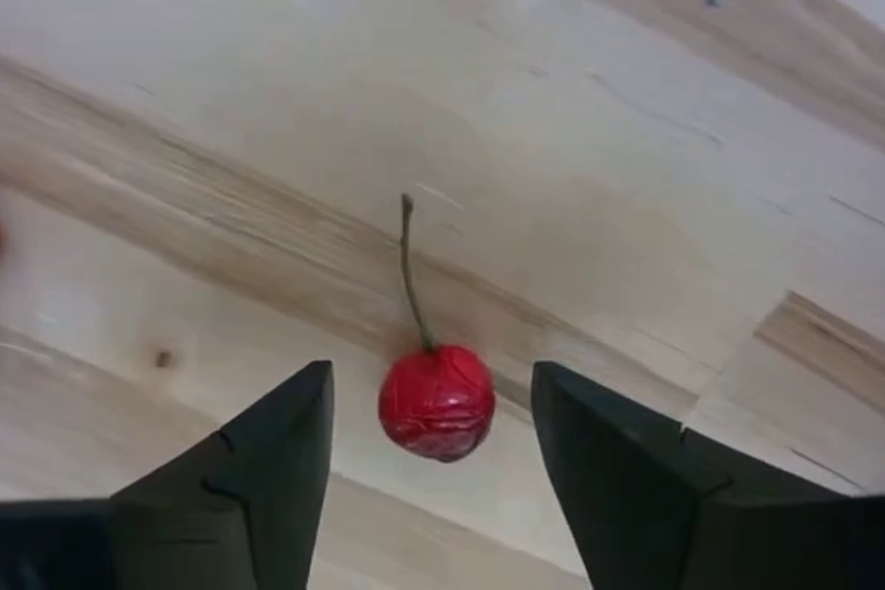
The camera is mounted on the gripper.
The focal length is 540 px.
I need the distance from the fingertips to the red cherry near x=436, y=408.
Around 0.3in
